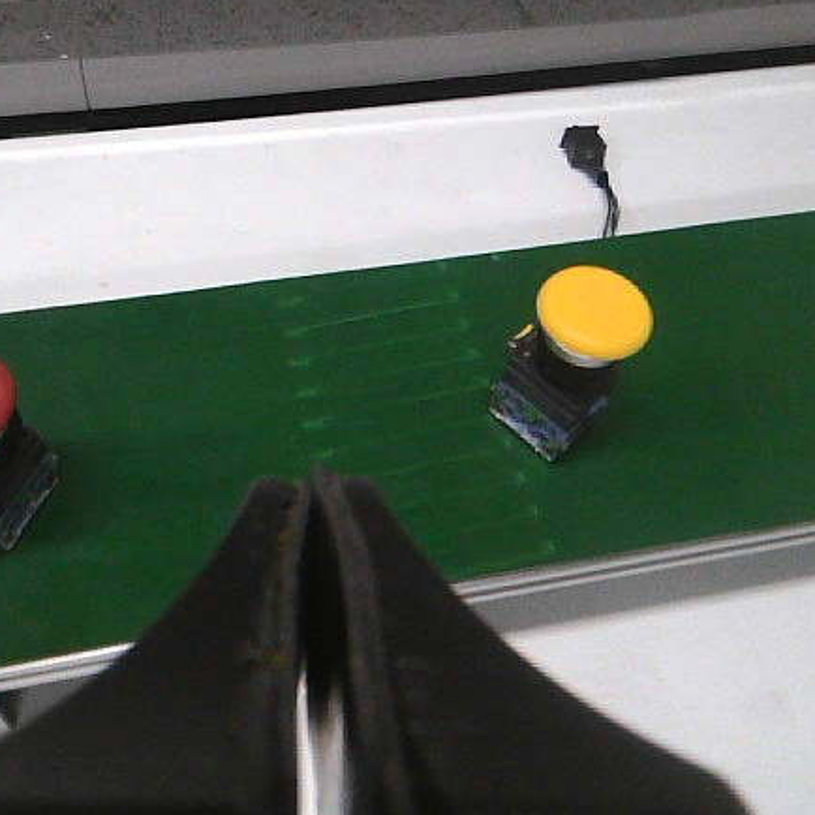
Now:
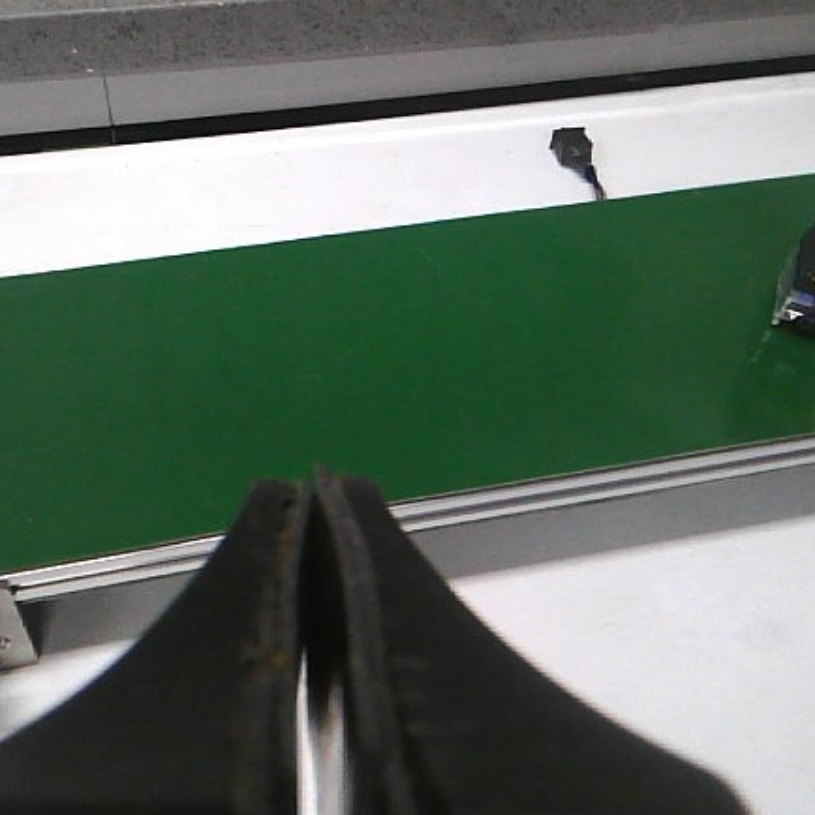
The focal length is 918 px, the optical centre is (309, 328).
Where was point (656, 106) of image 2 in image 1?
[675, 97]
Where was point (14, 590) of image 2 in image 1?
out of view
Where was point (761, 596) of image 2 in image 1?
[765, 668]
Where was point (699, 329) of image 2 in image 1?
[720, 391]
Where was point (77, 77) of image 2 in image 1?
[51, 63]
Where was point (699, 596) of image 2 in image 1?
[702, 667]
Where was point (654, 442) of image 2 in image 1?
[669, 526]
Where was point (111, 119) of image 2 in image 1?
[88, 103]
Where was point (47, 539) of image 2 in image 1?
[19, 636]
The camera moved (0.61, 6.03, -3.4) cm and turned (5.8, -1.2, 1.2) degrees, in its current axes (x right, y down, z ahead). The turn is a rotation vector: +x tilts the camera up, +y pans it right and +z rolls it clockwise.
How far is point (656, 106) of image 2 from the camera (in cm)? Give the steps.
Same point in image 1: (675, 97)
Lens distortion: small
Corrected for the turn = (675, 97) rotated by (-5.8, 1.2, -1.2) degrees = (686, 185)
Disparity in y = 185 - 106 = 79 px
Pixels from centre = 185 - 328 = -143 px
Depth = (focal length × move down - pixels from centre × move ahead) / disparity = (918 × 6.03 - (-143) × (-3.4)) / 79 = (5535.54 - 486.2) / 79 = 5049.34 / 79 = 63.9 cm
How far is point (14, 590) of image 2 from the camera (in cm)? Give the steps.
Same point in image 1: out of view, so can't triangulate
Depth ≈ 33.4 cm
